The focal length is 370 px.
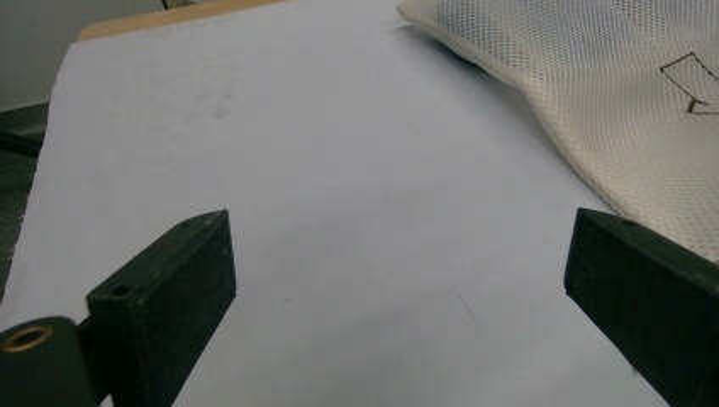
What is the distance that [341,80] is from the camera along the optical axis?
0.289 meters

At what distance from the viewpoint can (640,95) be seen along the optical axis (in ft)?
0.814

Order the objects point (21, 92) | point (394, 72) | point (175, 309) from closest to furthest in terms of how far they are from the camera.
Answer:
point (175, 309)
point (394, 72)
point (21, 92)

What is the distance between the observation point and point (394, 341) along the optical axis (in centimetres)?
15.7

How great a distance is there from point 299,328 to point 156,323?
107 mm

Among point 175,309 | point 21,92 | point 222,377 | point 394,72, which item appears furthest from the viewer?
point 21,92

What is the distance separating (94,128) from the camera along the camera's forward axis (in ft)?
0.867

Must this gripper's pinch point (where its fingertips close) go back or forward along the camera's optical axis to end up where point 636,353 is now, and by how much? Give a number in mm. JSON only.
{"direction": "back", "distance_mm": 40}

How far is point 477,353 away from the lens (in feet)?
0.500

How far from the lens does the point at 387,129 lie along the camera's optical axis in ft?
0.814

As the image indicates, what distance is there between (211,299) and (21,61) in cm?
172.7

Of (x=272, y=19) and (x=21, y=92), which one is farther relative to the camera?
(x=21, y=92)

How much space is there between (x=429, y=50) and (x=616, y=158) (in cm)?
17.1

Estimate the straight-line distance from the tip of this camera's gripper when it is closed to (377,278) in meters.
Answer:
0.069

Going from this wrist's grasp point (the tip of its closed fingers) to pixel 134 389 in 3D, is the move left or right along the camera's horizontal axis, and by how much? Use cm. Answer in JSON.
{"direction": "left", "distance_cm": 4.6}

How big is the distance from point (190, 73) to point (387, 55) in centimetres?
16.6

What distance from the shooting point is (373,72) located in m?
0.296

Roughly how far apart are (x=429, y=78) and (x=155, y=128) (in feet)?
0.678

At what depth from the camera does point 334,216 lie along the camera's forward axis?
202mm

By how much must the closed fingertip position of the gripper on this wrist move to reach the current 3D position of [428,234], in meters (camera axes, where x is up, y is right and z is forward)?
(-0.009, 0.026, 0.078)

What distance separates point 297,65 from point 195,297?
27.0cm

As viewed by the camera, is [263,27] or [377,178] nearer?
[377,178]

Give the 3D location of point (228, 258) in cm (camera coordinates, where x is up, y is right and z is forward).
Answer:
(-1.3, -3.2, 9.0)

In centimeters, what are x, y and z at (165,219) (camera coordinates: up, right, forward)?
(-0.9, -10.9, 20.6)

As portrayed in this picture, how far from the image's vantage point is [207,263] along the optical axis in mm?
80

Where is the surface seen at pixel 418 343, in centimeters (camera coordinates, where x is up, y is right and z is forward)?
(-5.9, 2.5, 15.6)
